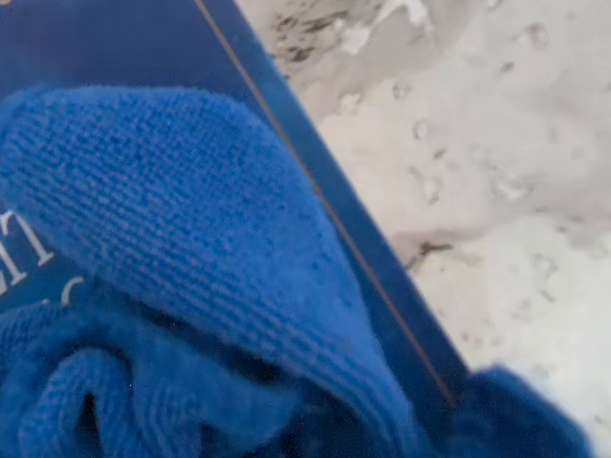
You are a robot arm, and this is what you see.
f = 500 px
Checking: how far is the point at (x=411, y=352) from my camera right now? Answer in a sentence. -> The camera is 3.9 in from the point at (x=411, y=352).
Could you check which is nearer to the camera, the point at (x=257, y=41) or the point at (x=568, y=148)? Tell me briefly. -> The point at (x=257, y=41).
How far back from the lens is the point at (x=481, y=29)? Tell me briefly. -> Looks like 4.1 in.
Camera distance of the point at (x=306, y=13)? Answer in a sentence. -> The camera is 4.0 in from the point at (x=306, y=13).
How far would I have to move to get from the point at (x=257, y=41) to the point at (x=411, y=352) in a straight line? Tell me briefly. -> 2.2 in or so.
